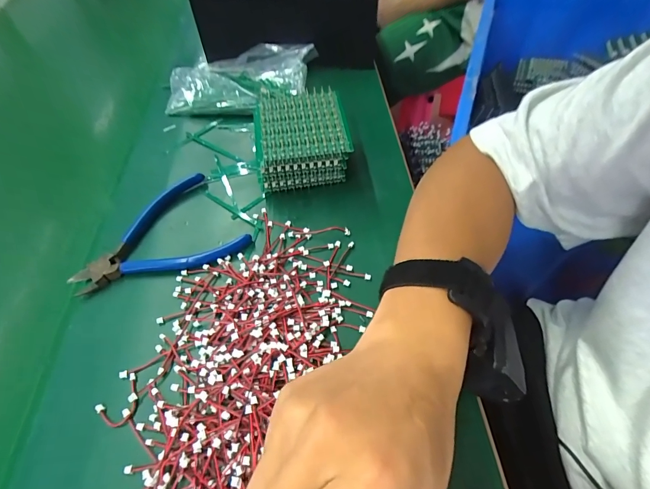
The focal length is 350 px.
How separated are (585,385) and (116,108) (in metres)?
1.52

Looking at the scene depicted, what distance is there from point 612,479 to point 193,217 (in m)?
0.43

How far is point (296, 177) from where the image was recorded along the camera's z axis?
336 millimetres

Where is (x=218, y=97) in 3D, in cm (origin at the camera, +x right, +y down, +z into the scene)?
(-13.0, -17.9, 43.3)

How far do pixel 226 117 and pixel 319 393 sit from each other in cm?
38.0

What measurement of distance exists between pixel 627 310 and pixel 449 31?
0.89m

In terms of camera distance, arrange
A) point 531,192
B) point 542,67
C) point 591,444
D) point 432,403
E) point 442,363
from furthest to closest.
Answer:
1. point 542,67
2. point 591,444
3. point 531,192
4. point 442,363
5. point 432,403

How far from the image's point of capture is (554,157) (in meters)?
0.25

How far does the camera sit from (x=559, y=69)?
78.0 cm

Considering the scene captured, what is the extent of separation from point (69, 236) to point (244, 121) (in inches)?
61.05

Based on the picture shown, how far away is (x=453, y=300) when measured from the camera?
19.8cm

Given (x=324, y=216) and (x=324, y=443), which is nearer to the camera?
(x=324, y=443)

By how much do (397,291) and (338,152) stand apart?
15.1 cm

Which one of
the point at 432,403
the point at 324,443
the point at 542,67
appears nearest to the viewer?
the point at 324,443

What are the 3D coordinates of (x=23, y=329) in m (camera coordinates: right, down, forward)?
(-1.359, 0.385, 1.599)

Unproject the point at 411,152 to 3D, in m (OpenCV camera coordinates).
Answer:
(0.175, -0.188, 0.721)

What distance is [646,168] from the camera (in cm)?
22.1

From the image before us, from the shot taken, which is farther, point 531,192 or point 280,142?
point 280,142

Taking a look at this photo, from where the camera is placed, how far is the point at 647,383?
0.932ft

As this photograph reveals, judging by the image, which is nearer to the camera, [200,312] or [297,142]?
[200,312]

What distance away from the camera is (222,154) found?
0.40 meters

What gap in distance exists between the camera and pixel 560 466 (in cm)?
31.9

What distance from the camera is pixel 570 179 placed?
0.830ft
